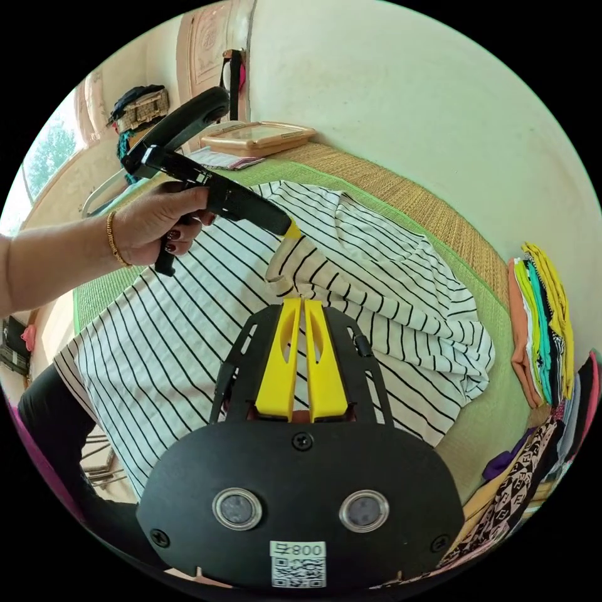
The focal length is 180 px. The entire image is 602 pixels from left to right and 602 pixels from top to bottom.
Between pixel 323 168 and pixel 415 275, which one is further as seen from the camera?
pixel 323 168

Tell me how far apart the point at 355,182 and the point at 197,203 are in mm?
438

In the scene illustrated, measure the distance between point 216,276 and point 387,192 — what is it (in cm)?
47.6

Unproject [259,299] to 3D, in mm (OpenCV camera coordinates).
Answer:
(-55, -7, 233)

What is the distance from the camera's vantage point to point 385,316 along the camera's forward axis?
0.23 metres

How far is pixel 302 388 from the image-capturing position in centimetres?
18.1

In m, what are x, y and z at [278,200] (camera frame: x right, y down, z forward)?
(-0.046, -0.213, 0.325)

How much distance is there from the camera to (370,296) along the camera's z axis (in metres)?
0.22

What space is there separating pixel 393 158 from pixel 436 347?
620 millimetres

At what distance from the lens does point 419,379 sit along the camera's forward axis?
19.5cm

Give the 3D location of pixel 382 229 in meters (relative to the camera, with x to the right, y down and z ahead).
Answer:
(0.165, -0.149, 0.310)

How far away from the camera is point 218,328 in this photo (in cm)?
21.2

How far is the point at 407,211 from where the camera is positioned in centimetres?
35.8

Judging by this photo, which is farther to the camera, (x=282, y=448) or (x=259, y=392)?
(x=259, y=392)

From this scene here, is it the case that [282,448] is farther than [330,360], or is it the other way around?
[330,360]

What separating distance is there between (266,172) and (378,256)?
0.37m

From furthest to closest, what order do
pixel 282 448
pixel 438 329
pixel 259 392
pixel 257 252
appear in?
pixel 257 252 → pixel 438 329 → pixel 259 392 → pixel 282 448

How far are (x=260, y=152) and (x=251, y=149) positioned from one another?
3.1 centimetres

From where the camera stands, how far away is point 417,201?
0.39 meters

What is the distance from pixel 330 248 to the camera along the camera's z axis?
280 mm

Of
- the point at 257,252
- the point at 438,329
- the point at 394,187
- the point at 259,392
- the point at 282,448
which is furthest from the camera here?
the point at 394,187

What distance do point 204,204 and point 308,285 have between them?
151 millimetres

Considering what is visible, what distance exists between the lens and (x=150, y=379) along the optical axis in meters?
0.17
